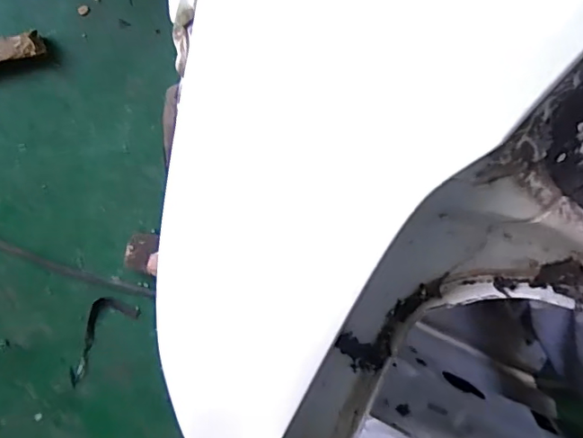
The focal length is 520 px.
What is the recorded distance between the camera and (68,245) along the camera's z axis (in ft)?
3.39

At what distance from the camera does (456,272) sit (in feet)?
1.09

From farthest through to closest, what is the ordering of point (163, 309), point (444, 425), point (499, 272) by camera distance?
point (444, 425), point (163, 309), point (499, 272)

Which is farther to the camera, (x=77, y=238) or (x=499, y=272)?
(x=77, y=238)

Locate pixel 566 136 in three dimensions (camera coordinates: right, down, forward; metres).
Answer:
(0.118, -0.038, 0.250)

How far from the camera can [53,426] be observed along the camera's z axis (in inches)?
44.34

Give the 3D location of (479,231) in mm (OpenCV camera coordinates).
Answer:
(101, 5, 312)

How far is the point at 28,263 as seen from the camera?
1.05 meters

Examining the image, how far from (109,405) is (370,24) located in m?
1.05

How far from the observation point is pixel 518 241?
311 millimetres

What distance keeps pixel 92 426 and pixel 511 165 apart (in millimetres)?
1136

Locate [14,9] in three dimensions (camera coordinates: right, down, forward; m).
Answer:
(-0.549, -0.417, 0.916)

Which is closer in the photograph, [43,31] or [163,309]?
[163,309]

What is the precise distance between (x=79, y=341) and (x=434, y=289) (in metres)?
0.97

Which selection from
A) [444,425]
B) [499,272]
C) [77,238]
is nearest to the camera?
[499,272]

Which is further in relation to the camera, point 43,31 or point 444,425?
point 43,31

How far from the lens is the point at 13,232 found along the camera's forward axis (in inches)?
40.29

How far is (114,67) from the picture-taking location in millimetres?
1002

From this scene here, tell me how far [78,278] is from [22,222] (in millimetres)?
170

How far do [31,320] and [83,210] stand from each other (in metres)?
0.29

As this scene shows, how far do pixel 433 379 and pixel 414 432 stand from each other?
0.07m

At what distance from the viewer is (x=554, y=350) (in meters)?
0.85

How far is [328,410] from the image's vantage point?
39.5cm
